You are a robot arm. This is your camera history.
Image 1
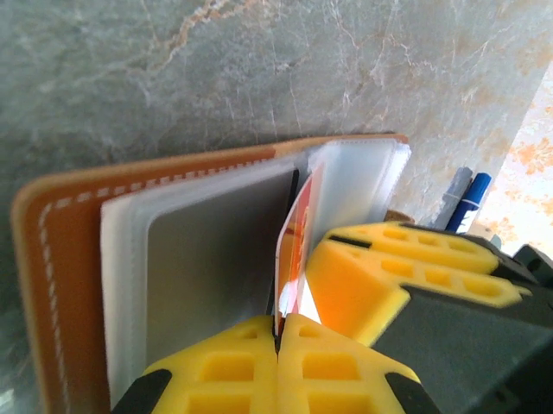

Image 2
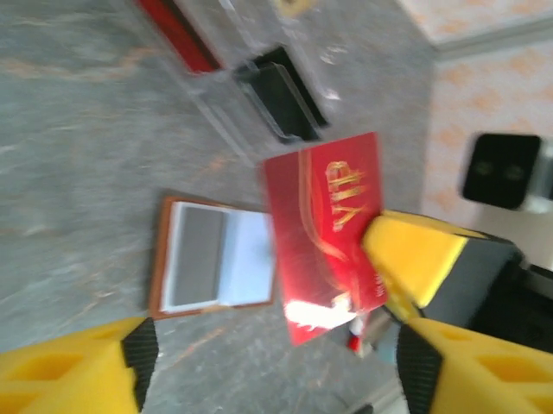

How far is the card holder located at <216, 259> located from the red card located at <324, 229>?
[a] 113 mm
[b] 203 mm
[b] 203 mm
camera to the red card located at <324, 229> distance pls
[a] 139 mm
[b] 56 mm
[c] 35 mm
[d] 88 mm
[a] 139 mm
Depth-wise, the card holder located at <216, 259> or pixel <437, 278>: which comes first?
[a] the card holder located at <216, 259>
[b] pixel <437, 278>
[b] pixel <437, 278>
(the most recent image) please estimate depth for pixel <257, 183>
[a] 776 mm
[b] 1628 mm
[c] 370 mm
[c] 370 mm
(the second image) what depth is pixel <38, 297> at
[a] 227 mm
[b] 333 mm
[a] 227 mm
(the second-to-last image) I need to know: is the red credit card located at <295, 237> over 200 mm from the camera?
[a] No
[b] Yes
[a] No
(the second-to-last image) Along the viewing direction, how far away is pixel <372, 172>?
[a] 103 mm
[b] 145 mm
[b] 145 mm
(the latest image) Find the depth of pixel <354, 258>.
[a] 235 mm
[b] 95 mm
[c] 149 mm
[c] 149 mm
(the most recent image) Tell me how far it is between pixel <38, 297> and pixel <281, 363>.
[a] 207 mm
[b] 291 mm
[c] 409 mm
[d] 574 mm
[b] 291 mm
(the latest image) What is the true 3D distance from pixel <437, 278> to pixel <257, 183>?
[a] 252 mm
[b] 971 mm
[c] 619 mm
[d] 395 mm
[a] 252 mm
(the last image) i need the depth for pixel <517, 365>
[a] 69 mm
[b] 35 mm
[a] 69 mm
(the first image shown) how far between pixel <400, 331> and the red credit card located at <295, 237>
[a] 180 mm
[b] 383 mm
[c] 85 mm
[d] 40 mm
[d] 40 mm
